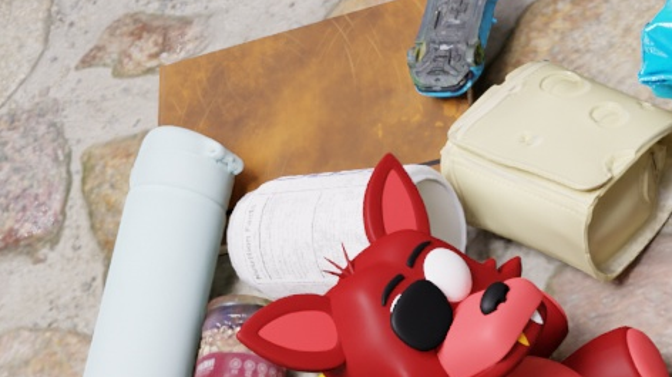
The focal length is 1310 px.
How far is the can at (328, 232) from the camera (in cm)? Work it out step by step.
Edges: (226, 246), (466, 222)
Physical size ≈ 14.6 cm
Size in pixels = √((466 - 226)² + (246 - 222)²) = 241 px
Distance = focal length · physical size / size in pixels = 1310 · 14.6 / 241 = 79.4 cm
